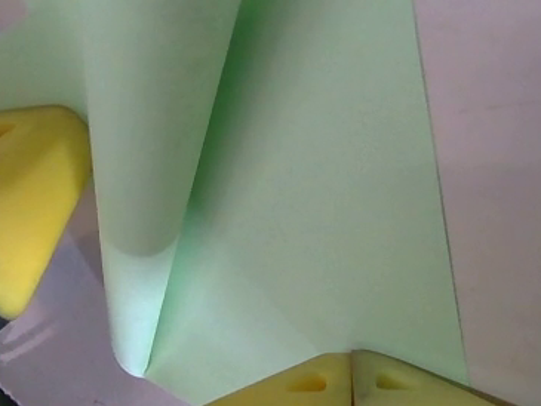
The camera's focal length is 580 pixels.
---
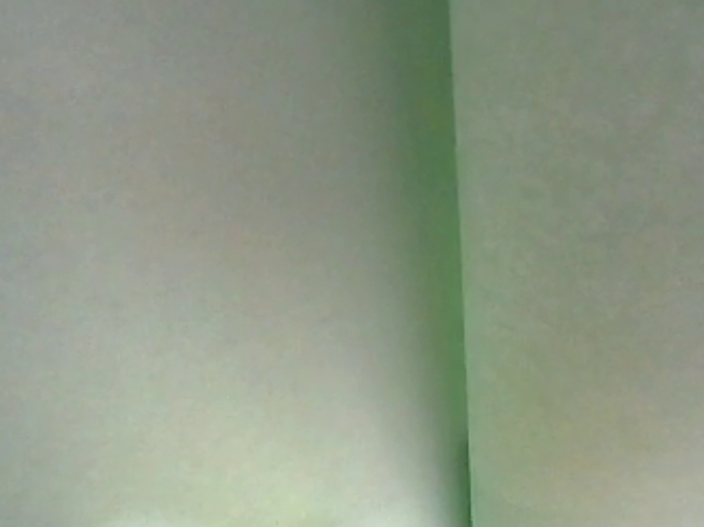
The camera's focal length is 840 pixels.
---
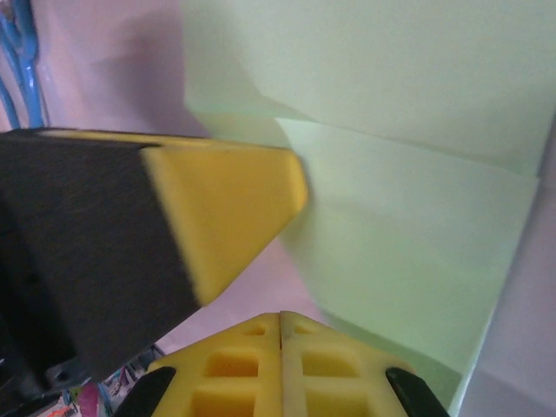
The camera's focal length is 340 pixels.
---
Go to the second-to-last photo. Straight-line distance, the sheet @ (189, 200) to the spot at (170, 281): 7 mm.
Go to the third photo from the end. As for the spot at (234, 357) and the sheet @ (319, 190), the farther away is the spot at (234, 357).
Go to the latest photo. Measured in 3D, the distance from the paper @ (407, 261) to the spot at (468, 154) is 28 mm.
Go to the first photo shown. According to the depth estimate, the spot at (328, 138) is 77 mm from the camera.
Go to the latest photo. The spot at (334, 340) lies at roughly 74 mm from the camera.
